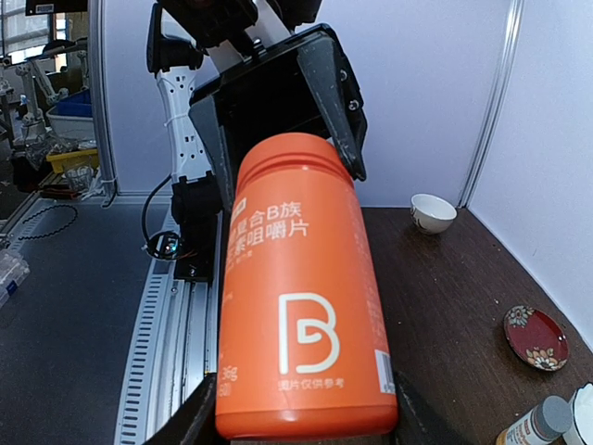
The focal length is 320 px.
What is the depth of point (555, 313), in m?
0.508
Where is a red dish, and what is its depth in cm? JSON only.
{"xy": [536, 338], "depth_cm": 44.1}
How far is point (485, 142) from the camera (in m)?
0.800
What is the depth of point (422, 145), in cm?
79.4
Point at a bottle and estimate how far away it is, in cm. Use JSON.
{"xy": [306, 373], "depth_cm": 6.2}
